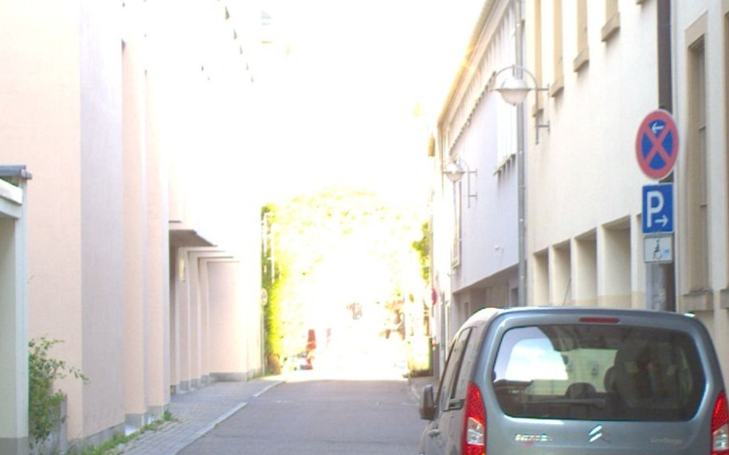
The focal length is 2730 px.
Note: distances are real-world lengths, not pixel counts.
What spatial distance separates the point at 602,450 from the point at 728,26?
6000mm

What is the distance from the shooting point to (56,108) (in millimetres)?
32954

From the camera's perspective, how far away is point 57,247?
32.9 metres

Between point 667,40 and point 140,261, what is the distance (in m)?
13.1

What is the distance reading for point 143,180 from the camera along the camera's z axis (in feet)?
125

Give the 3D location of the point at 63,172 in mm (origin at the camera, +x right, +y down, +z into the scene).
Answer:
(-3630, -662, 32917)

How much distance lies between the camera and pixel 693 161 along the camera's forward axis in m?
22.8

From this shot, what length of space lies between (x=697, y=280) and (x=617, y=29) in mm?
8276

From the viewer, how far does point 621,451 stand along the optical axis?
1658cm

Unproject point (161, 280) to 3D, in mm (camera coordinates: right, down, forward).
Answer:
(-3164, 813, 42484)

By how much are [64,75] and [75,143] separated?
816 millimetres

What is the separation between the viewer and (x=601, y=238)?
33266 millimetres

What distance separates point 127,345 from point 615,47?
314 inches

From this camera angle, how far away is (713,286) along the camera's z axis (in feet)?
75.1

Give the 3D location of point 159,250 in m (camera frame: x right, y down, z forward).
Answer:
(-3.18, 0.36, 42.49)

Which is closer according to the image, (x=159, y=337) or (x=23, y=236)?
(x=23, y=236)

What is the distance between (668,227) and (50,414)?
21.3ft

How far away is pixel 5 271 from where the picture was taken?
24542 mm

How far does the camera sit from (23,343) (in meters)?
27.1
